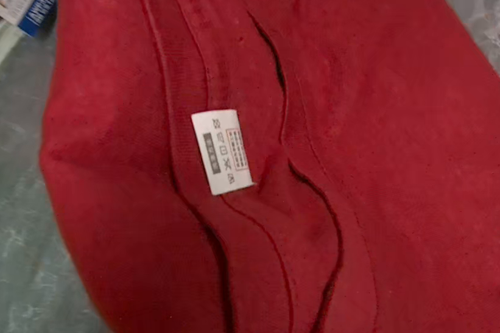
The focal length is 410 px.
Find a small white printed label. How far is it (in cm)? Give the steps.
Location: (218, 129)
Opposite edges: (212, 111), (233, 190)
Size in pixels = sqrt((233 - 212)**2 + (190 - 111)**2) = 82 px
True size ~ 3.5 cm
Depth = focal length * true size / size in pixels = 410 * 3.5 / 82 = 17.5 cm
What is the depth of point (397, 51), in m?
0.220
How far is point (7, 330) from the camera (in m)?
0.260
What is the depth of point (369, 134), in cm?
21.1
